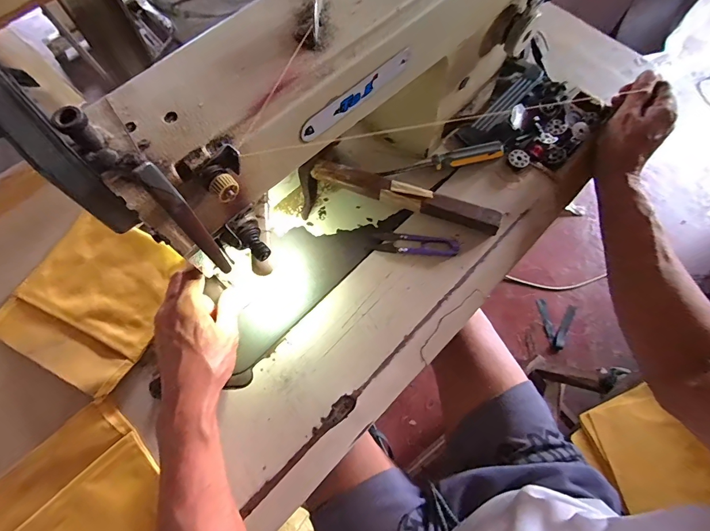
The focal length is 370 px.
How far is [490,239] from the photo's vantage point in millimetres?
422

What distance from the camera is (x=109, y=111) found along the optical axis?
212 mm

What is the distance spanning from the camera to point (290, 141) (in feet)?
0.83

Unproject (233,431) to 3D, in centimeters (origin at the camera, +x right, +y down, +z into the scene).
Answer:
(-11.6, 15.9, 35.5)

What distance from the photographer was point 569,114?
0.48m

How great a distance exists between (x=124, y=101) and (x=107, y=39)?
3.246ft

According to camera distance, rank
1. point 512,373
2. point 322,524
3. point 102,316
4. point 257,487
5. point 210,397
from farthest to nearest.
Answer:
1. point 512,373
2. point 322,524
3. point 102,316
4. point 257,487
5. point 210,397

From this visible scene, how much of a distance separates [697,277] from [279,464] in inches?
62.59

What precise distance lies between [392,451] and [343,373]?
78.7 centimetres

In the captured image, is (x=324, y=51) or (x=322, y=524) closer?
(x=324, y=51)

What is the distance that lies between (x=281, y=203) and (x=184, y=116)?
0.23 metres

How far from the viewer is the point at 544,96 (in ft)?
1.60

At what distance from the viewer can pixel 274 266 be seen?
0.41 m

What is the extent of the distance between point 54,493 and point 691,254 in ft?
5.92

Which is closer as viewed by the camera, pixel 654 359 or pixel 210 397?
pixel 210 397

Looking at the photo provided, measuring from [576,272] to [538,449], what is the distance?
0.91 metres

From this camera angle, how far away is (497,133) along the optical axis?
45.7cm

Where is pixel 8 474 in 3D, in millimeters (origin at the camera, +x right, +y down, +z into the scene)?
(-314, 190, 337)

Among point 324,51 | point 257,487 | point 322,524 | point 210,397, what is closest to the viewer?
point 324,51

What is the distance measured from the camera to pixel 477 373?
55.3cm

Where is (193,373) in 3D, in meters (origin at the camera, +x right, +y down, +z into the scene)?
(-0.133, 0.089, 0.304)

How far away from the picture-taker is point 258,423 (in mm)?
358
